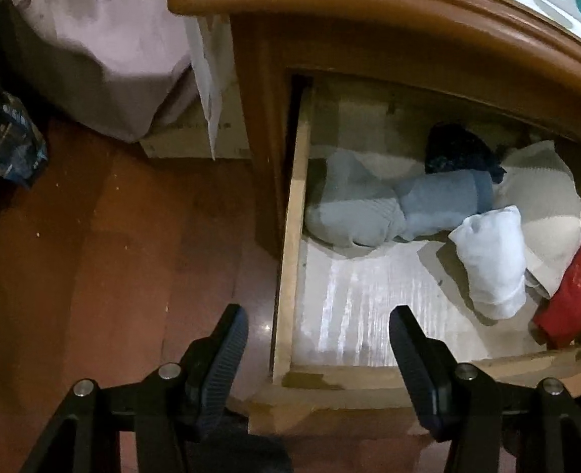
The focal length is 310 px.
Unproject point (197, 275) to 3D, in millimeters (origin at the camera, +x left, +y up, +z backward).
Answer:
(165, -69, -530)

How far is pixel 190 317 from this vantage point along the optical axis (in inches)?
19.88

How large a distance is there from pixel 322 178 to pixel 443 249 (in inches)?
5.32

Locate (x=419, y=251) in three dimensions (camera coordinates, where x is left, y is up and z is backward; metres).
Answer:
(-0.121, -0.015, -0.273)

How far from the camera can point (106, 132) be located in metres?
0.581

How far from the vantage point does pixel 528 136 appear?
284 mm

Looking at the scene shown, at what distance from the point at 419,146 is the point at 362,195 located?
12.9cm

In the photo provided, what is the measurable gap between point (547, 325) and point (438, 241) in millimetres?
152

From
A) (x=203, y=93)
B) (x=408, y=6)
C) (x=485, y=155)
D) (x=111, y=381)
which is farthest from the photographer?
(x=111, y=381)

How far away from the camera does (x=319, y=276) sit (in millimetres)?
266

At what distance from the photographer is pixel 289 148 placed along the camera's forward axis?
26.6 centimetres

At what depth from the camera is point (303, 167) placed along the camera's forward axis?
0.732ft

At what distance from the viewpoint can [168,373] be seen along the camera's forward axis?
3.05 inches

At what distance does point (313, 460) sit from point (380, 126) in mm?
509

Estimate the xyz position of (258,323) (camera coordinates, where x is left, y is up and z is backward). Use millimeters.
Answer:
(54, -145, -501)

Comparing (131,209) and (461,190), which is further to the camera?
(131,209)

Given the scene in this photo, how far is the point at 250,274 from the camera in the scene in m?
0.530

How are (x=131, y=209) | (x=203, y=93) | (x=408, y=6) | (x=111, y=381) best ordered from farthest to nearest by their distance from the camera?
(x=131, y=209) > (x=111, y=381) > (x=203, y=93) > (x=408, y=6)

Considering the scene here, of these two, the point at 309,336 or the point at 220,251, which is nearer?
the point at 309,336

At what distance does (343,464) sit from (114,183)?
704mm

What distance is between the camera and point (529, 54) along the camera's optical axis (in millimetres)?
92

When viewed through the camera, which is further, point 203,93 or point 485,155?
point 485,155

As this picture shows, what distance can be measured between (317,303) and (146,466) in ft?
0.720
